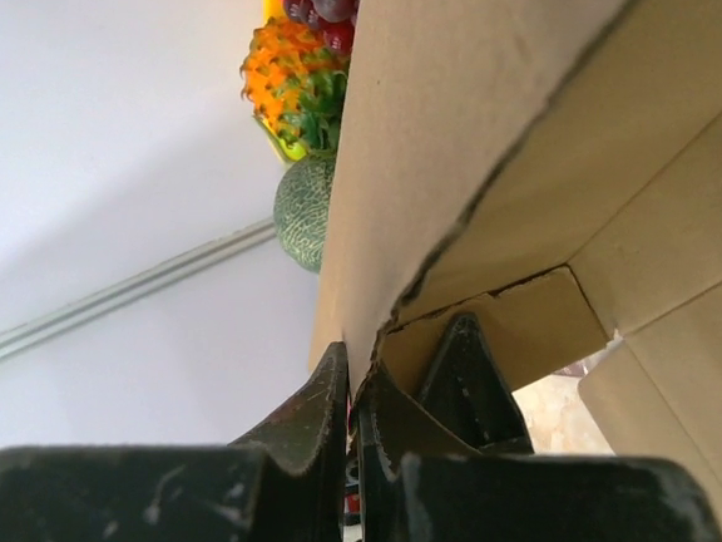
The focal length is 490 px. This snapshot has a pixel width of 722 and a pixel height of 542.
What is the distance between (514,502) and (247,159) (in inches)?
26.99

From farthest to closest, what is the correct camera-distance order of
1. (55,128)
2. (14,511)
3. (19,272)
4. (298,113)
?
(19,272) → (55,128) → (298,113) → (14,511)

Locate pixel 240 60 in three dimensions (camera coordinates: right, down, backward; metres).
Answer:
(-0.125, -0.217, -0.512)

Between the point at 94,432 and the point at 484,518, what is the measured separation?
83.3 centimetres

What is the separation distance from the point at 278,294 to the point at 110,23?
515 millimetres

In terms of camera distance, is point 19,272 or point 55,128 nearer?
point 55,128

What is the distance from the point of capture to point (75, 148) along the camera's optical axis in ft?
1.623

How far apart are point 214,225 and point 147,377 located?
10.25 inches

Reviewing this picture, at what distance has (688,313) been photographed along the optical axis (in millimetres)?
228

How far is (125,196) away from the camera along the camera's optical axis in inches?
23.80

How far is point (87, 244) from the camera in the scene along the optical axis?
648mm

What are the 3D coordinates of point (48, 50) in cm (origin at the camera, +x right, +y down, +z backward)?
(-24.9, -17.5, -39.5)

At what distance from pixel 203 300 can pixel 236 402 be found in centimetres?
17.9

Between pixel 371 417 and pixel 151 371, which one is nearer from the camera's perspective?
pixel 371 417

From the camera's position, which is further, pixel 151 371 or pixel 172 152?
pixel 151 371

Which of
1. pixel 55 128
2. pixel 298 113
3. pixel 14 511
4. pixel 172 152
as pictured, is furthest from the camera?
pixel 172 152

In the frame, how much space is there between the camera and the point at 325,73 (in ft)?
1.231

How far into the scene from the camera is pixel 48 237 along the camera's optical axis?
59.1cm

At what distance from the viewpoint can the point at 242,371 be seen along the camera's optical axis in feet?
2.607

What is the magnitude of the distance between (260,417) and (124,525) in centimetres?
78.7

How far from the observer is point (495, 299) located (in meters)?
0.269

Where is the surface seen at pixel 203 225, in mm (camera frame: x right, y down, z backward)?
(-245, -71, -772)

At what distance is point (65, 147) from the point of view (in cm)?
48.6
